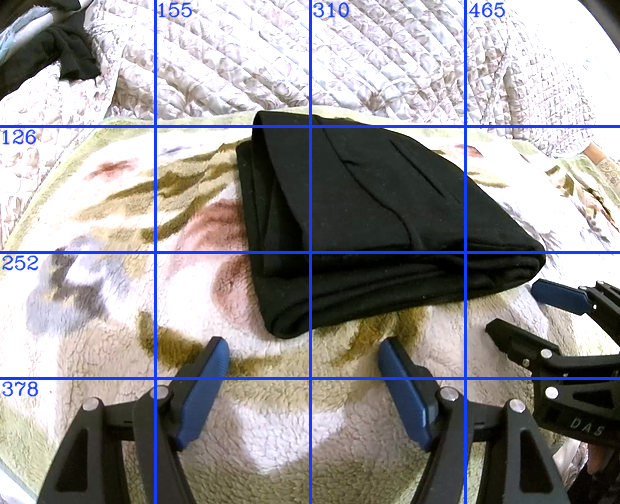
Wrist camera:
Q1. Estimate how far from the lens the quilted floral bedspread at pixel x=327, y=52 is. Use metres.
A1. 0.342

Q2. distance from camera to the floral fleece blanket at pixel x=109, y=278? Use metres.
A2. 0.125

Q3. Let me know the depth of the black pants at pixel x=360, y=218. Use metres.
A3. 0.123

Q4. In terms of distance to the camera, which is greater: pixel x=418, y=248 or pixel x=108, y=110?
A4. pixel x=108, y=110

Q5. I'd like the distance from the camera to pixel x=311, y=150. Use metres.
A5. 0.173

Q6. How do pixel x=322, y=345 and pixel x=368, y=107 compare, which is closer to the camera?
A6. pixel x=322, y=345

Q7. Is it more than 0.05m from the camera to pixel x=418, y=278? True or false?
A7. True

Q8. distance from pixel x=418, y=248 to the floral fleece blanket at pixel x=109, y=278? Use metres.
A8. 0.177

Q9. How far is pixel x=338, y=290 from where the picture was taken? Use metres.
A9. 0.112

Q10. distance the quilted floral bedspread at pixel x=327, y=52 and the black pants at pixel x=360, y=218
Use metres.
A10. 0.394

